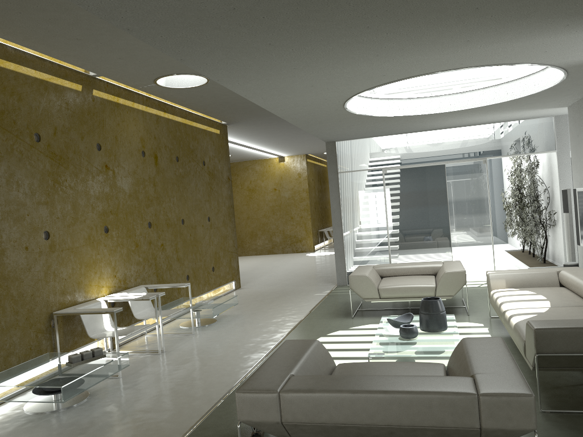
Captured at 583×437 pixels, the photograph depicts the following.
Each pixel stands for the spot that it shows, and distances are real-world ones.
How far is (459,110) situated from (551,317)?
3676 mm

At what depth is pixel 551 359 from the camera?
3449 millimetres

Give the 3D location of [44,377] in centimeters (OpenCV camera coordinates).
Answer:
(-203, 131, 415)

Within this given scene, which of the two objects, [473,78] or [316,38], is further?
[473,78]

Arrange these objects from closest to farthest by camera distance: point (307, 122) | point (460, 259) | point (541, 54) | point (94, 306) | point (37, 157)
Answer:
point (541, 54) < point (37, 157) < point (94, 306) < point (307, 122) < point (460, 259)

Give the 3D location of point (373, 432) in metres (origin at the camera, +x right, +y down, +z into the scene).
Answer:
(0.42, 1.09, 2.56)

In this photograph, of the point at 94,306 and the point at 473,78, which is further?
the point at 473,78

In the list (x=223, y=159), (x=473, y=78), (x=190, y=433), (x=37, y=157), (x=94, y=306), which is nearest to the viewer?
(x=190, y=433)

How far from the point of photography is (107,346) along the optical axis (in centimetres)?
603

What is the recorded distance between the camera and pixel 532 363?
11.6 ft

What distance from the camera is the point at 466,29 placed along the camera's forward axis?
3.66 m

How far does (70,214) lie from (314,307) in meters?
3.73

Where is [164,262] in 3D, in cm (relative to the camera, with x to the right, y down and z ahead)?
(-186, 65, 740)

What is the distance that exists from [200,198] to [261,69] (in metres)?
4.79

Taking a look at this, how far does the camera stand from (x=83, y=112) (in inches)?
231

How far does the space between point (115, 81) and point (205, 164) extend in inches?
113

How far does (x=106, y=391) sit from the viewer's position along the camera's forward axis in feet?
15.1

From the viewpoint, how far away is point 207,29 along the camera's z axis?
323cm

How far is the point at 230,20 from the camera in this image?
3103mm

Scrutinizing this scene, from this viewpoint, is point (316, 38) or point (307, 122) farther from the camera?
point (307, 122)

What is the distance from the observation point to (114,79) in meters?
6.27

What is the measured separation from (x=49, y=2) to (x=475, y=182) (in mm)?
7073

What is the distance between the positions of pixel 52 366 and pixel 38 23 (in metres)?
3.00
